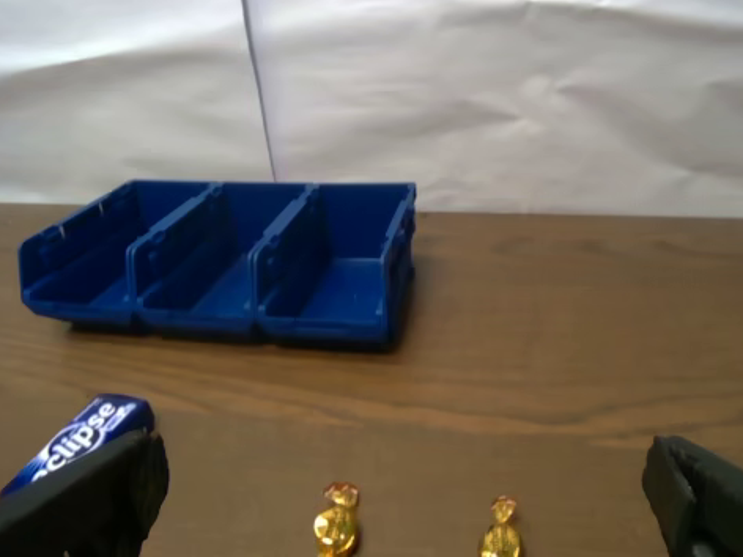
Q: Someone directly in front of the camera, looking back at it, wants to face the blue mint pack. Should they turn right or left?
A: right
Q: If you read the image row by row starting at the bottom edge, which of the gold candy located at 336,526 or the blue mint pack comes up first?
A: the gold candy
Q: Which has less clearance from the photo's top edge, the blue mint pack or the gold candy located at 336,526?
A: the blue mint pack
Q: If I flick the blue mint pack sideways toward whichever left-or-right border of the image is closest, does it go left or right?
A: left
